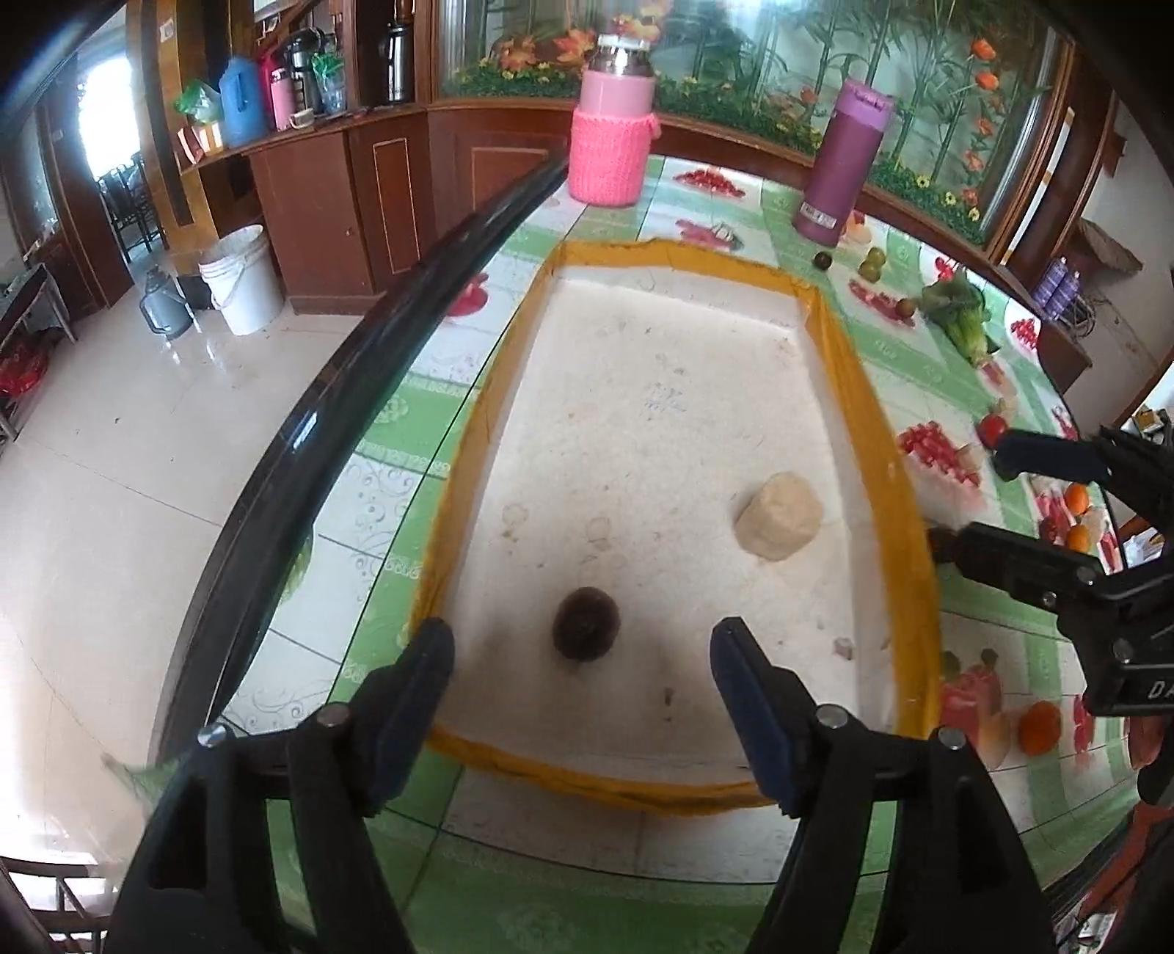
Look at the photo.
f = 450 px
Operator: Tell me the width of the dark round fruit at 585,622 in the real world.
A) 10.7cm
B) 2.3cm
C) 4.9cm
D) 23.3cm
Robot: B
Operator: Tell me the distance from the camera to the counter at 397,441.
A) 45.8cm
B) 20.9cm
Robot: B
Operator: Is it the dark round fruit at 585,622 or the yellow-rimmed tray at 874,470 that's farther from the camera?
A) the yellow-rimmed tray
B) the dark round fruit
Robot: A
